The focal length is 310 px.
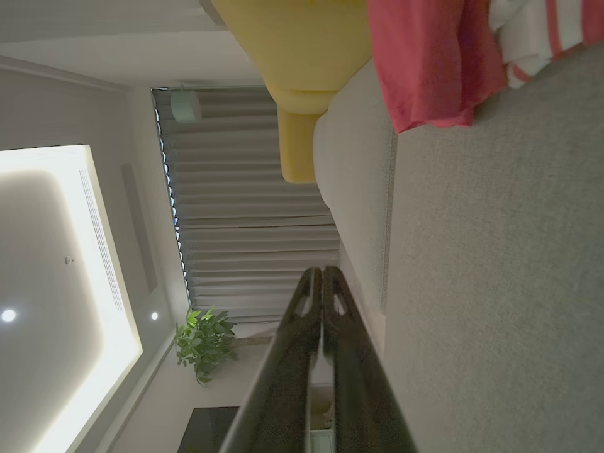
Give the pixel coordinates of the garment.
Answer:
[431, 62]

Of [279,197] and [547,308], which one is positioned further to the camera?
[279,197]

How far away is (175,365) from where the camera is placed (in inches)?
138.76

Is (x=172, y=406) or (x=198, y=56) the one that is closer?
(x=198, y=56)

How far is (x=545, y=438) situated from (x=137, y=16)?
6.766ft

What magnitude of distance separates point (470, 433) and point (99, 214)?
11.174ft

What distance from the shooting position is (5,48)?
1.711 m

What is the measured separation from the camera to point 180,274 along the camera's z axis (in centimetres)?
399.1

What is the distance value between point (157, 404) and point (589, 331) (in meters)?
3.670

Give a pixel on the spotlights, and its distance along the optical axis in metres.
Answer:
(9, 316), 2.153 metres

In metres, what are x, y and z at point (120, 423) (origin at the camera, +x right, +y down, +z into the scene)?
(-1.659, 1.797, 2.724)

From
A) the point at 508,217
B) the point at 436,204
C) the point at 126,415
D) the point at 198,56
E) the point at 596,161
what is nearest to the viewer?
the point at 596,161

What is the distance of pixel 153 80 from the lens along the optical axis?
300.4 cm

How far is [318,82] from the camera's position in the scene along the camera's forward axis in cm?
122.7

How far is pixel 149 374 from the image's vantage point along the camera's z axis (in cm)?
335.7

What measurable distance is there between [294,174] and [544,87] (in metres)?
2.783

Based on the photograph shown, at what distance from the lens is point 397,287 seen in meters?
0.349

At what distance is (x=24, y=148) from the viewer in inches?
87.39

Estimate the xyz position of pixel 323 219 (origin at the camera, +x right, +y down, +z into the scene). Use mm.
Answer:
(269, -79, 3820)
